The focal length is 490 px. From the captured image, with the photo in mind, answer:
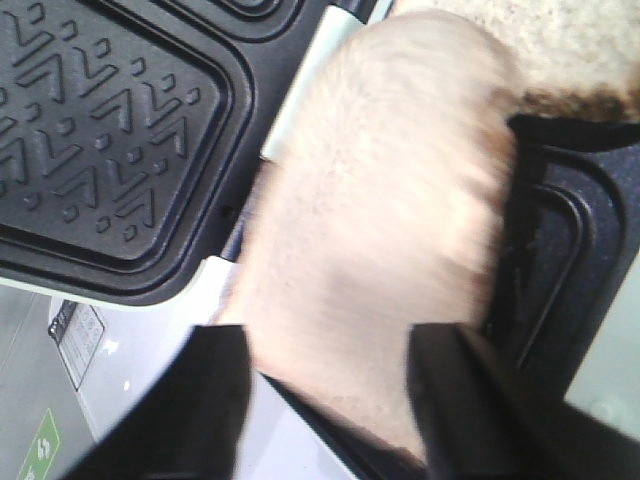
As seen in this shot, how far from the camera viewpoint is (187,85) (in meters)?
0.214

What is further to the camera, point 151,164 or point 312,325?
point 151,164

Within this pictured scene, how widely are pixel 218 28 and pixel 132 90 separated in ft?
0.149

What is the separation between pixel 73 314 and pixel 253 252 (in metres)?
0.407

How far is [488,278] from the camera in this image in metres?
0.151

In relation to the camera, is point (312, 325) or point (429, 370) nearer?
point (429, 370)

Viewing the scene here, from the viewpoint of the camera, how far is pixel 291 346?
0.182 metres

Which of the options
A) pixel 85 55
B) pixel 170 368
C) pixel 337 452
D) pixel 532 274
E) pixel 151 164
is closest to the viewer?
pixel 170 368

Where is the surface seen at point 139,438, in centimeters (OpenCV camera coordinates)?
(-2.8, 3.3, 7.9)

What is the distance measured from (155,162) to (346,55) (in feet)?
0.307

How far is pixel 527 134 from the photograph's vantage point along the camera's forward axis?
158mm

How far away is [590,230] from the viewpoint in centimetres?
13.6

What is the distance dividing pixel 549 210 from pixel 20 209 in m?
0.192

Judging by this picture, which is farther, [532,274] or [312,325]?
[312,325]

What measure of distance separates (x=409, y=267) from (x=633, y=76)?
8.1cm

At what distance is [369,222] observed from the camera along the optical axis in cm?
17.0

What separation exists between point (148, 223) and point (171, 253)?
0.060 ft

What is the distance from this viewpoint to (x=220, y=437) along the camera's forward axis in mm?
88

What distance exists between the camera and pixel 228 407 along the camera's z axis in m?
0.096

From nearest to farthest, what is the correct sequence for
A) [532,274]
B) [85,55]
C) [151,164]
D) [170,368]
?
1. [170,368]
2. [532,274]
3. [85,55]
4. [151,164]

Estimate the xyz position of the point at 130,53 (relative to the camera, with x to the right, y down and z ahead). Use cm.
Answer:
(-7.6, -7.1, 20.2)

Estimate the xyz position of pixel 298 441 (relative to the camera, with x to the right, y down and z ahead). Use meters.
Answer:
(-0.010, 0.113, 0.264)

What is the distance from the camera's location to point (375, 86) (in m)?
0.183
